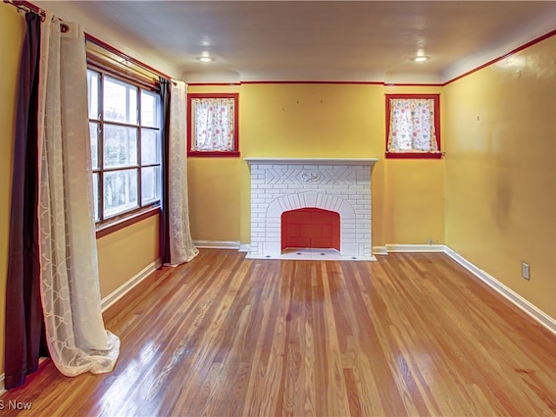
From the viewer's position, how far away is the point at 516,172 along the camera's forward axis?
3136 mm

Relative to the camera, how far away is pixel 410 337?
8.54ft

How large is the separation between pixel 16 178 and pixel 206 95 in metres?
3.32

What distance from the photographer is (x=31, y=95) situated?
6.94 feet

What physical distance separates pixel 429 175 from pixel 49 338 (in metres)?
4.48

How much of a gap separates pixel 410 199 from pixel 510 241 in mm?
1781

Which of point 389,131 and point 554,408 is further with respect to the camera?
point 389,131

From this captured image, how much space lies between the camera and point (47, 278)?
216cm

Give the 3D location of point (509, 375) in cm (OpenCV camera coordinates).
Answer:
(135, 97, 210)

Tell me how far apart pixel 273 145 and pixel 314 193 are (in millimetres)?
842

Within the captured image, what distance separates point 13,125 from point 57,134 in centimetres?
21

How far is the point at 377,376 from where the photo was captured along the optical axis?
2.14m

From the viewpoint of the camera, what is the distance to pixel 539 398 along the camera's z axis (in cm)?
189

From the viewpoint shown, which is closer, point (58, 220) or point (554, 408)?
point (554, 408)

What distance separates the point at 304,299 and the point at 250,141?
2.41 metres

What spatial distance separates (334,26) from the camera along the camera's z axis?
3.01 metres

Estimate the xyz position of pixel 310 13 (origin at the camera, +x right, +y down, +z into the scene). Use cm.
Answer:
(24, -144, 273)

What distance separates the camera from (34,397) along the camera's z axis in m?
2.00

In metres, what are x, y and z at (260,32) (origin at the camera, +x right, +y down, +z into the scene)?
(-0.15, -1.52, 3.21)

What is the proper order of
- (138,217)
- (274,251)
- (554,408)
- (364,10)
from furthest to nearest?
(274,251) > (138,217) > (364,10) > (554,408)

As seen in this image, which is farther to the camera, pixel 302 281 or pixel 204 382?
pixel 302 281

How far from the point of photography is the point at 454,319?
2.87 m

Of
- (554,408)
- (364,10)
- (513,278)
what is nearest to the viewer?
(554,408)
